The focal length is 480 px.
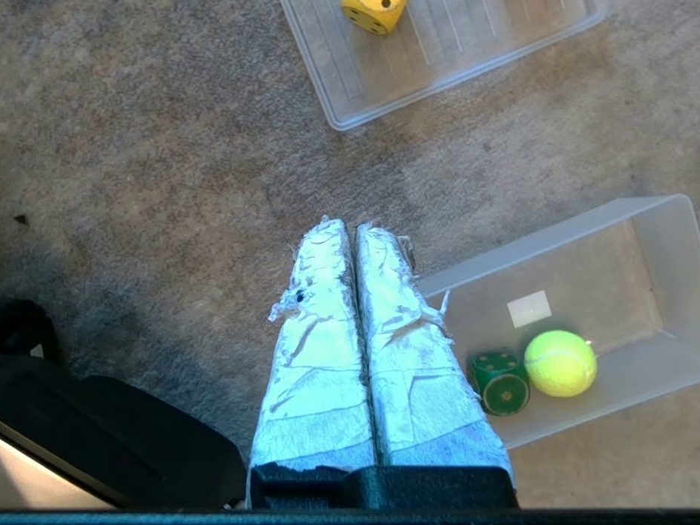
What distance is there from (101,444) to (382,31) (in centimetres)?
40.7

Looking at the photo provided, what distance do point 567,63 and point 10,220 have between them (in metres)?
0.583

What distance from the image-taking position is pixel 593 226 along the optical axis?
442 mm

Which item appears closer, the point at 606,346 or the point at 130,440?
the point at 130,440

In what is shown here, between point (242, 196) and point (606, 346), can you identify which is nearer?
point (242, 196)

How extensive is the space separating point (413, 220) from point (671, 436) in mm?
389

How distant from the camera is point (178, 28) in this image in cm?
44.8

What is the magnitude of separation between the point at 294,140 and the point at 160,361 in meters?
0.282

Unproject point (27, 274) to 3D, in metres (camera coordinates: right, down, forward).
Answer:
(-0.350, 0.013, 0.491)

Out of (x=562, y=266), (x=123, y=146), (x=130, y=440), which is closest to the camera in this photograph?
(x=130, y=440)

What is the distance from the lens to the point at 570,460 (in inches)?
22.38

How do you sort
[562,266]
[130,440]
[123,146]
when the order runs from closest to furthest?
[130,440] → [123,146] → [562,266]

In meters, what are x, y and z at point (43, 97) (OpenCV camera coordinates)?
(-0.306, -0.165, 0.455)

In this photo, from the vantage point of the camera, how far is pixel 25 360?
1.089ft

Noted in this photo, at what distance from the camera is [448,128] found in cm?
48.1

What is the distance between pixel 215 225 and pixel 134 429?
214 mm

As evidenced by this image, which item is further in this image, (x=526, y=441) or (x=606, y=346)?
(x=606, y=346)

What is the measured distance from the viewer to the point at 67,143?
1.527 ft

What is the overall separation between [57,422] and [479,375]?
37.8cm

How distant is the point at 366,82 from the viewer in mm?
464

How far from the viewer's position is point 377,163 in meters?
0.485

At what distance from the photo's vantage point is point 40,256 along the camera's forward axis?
1.600ft

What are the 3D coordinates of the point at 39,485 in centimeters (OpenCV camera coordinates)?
(-19.0, 13.7, 27.6)
